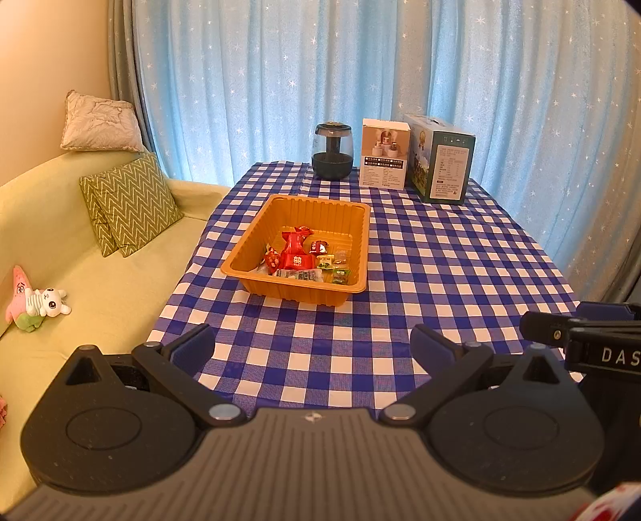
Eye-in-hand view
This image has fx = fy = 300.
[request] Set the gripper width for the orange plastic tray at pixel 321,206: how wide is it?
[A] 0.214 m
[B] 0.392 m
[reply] A
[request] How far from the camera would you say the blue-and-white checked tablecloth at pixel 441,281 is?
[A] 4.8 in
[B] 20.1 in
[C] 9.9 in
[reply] B
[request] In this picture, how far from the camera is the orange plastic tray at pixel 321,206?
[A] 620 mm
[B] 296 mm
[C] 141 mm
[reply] A
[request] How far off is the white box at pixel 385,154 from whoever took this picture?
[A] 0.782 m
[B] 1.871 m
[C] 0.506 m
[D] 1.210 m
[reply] A
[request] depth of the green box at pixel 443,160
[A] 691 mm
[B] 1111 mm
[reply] A
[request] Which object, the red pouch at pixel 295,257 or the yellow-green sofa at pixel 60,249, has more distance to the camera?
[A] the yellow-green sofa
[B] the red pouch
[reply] A
